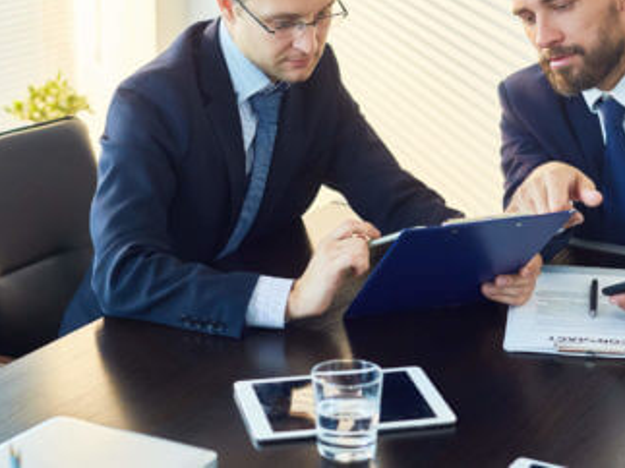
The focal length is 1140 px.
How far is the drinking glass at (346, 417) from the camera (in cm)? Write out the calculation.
Edges: (348, 358), (347, 463)
Physical size ~ 12.4 cm
Size in the image = sqrt((348 - 347)**2 + (463 - 358)**2) = 105 px
Distance = focal length * physical size / size in the image = 1140 * 12.4 / 105 = 134.6 cm
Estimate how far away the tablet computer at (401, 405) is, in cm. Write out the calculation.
Edges: (239, 415), (442, 395)
Physical size ~ 26.0 cm
Size in the image = sqrt((442 - 239)**2 + (415 - 395)**2) = 204 px
Distance = focal length * physical size / size in the image = 1140 * 26.0 / 204 = 145.3 cm
